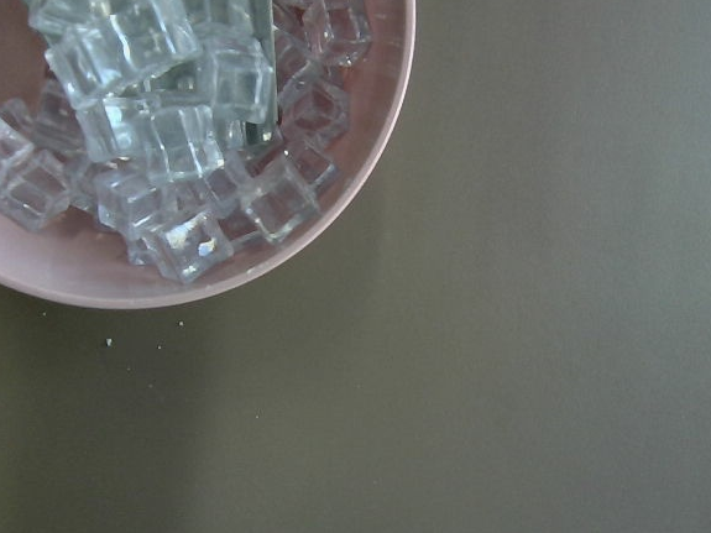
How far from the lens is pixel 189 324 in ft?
0.955

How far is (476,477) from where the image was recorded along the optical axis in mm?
304

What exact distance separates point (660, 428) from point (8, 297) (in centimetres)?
34.7

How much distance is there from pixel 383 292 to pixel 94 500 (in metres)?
0.184

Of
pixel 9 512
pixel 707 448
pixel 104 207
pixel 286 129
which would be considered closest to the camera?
pixel 104 207

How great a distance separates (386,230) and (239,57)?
12.5cm

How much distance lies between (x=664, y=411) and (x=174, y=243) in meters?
0.266

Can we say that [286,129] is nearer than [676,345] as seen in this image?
Yes

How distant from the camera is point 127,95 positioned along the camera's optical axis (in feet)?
0.656

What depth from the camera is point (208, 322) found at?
11.48 inches

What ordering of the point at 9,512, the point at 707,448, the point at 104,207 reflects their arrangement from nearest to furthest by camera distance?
the point at 104,207 < the point at 9,512 < the point at 707,448

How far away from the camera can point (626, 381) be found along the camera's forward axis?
1.004 ft

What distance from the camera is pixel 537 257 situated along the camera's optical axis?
0.985 feet

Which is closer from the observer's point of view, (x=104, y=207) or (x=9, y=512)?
(x=104, y=207)

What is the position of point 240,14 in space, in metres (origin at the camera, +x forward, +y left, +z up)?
(0.204, 0.041, 0.090)

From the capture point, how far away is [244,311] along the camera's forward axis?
29.2cm

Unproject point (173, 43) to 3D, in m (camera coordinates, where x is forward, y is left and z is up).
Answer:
(0.190, 0.061, 0.075)

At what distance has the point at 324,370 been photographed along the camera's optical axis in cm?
29.7

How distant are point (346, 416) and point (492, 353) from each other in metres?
0.083

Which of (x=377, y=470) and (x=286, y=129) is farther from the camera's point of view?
(x=377, y=470)

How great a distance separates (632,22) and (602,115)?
50 mm

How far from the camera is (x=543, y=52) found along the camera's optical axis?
0.295 meters

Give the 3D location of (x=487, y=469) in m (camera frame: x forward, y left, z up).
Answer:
(0.304, -0.070, -0.108)
